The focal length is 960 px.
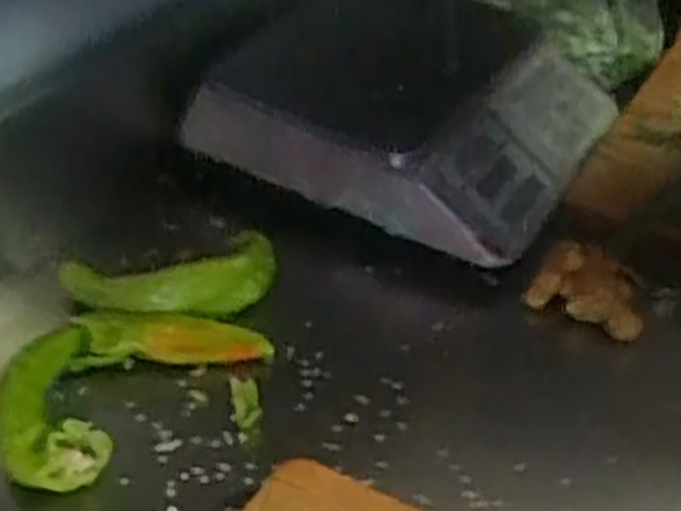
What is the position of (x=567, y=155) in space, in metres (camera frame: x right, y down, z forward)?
(0.246, -0.108, 1.036)

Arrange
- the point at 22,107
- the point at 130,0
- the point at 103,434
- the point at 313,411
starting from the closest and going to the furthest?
1. the point at 103,434
2. the point at 313,411
3. the point at 130,0
4. the point at 22,107

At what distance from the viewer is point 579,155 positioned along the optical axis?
105.0cm

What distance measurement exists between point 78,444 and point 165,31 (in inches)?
14.95

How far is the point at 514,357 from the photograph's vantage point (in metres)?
0.84

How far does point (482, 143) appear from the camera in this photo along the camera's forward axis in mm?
902

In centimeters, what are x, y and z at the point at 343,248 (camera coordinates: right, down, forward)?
(0.3, -0.6, 86.8)

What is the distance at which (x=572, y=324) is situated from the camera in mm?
827

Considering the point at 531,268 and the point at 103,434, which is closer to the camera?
the point at 103,434

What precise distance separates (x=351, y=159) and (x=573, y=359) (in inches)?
10.41

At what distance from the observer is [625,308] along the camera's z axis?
32.76 inches

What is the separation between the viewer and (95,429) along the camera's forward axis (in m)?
0.66

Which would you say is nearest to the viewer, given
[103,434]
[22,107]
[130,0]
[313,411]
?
[103,434]

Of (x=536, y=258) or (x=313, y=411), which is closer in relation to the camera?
(x=313, y=411)

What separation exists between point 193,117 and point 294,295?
203mm

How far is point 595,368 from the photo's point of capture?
84.1cm

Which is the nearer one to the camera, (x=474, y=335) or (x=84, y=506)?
(x=84, y=506)

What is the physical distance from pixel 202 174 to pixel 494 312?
0.32m

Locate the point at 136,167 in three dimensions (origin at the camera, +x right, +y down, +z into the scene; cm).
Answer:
(-21.3, -9.2, 101.3)

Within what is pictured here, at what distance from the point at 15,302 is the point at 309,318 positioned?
0.28 meters

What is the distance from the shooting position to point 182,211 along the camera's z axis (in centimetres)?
99.2

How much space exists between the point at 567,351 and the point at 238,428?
1.008ft

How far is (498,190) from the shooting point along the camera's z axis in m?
0.89
